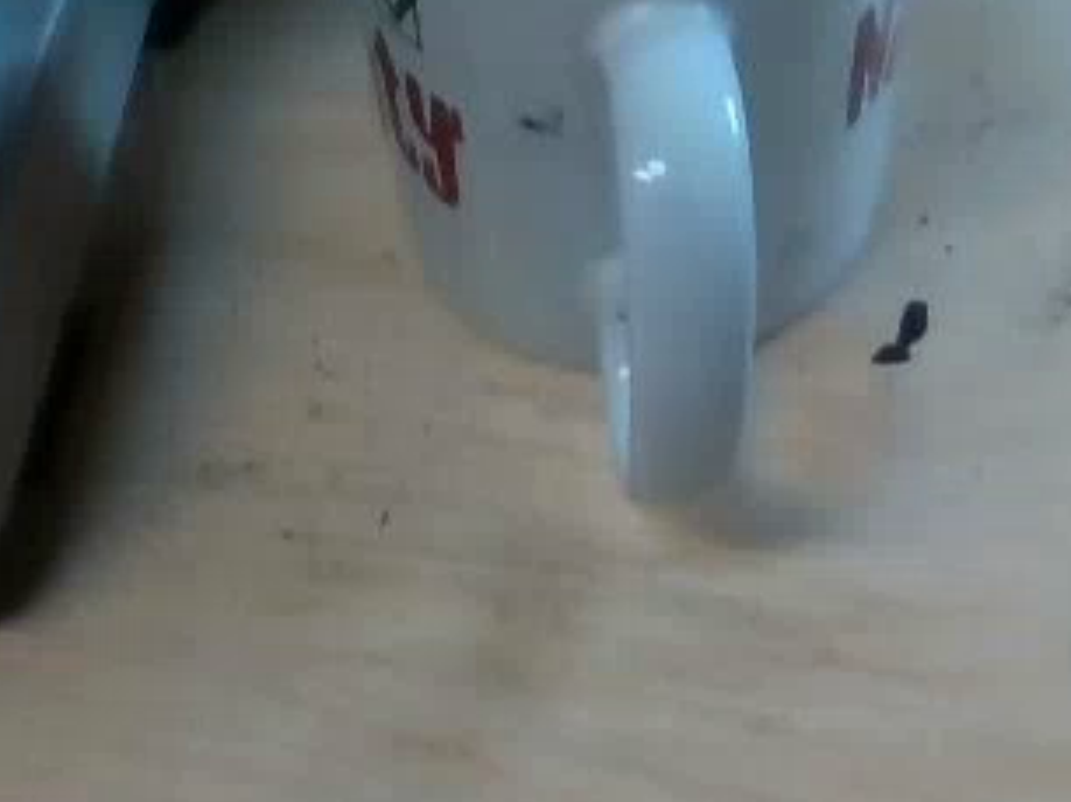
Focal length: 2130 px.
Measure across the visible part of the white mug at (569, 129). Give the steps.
Physical size ≈ 7.7 cm
Edges: (383, 129), (890, 129)
Size in pixels = 890 − 383 = 507 px
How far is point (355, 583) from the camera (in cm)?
33.9
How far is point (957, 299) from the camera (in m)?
0.346
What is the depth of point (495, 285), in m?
0.340
